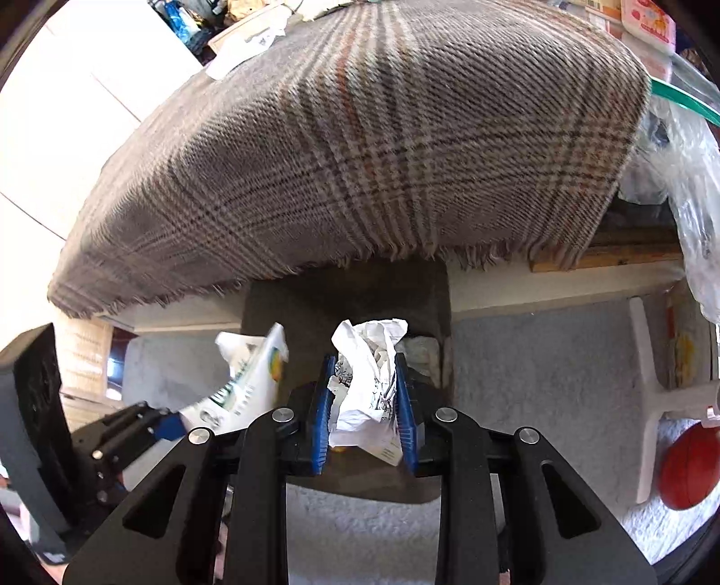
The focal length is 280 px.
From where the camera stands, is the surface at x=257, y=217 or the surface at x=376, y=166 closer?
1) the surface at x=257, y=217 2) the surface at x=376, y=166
2)
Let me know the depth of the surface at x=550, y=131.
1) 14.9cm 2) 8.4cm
2)
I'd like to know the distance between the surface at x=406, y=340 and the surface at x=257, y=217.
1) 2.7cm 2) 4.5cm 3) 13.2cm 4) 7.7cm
3)
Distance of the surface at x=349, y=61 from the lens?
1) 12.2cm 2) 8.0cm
2)
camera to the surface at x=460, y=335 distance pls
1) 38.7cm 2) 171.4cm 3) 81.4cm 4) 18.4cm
1)
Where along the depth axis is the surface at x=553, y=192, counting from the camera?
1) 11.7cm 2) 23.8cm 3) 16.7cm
1)
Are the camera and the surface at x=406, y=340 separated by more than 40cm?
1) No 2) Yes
1)
